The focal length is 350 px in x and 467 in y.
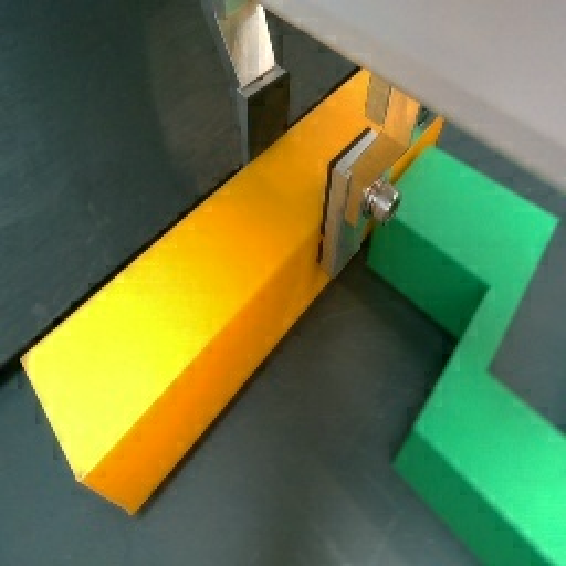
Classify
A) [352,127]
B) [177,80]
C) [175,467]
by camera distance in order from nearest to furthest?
[175,467] < [352,127] < [177,80]

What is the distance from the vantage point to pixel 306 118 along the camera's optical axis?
0.153 meters

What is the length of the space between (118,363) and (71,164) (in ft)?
0.303

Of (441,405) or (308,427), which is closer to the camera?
(441,405)

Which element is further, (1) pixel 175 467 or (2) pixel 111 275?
(2) pixel 111 275

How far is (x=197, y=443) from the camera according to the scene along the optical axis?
13.4 centimetres

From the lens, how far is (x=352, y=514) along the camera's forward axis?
0.121m

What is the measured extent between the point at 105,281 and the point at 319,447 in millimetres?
115

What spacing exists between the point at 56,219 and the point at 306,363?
4.69 inches

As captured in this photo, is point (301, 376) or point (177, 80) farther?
point (177, 80)

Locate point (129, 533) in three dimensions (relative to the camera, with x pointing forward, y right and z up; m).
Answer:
(0.120, -0.051, -0.065)

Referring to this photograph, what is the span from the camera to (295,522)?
0.120m

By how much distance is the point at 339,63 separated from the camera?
0.238 m

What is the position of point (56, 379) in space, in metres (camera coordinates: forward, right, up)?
(0.096, -0.062, -0.020)

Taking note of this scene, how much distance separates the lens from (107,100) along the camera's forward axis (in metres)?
0.162

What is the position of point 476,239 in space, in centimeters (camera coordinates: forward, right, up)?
(13.9, 8.1, 1.4)

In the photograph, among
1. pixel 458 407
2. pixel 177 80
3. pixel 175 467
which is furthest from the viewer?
pixel 177 80

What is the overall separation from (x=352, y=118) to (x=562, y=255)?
4.74 inches

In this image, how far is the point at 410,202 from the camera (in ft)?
0.493

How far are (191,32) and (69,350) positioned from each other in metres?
0.143

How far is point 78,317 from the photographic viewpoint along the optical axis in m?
0.105

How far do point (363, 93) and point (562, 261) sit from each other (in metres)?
0.118

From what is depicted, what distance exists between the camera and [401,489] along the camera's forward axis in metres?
0.124
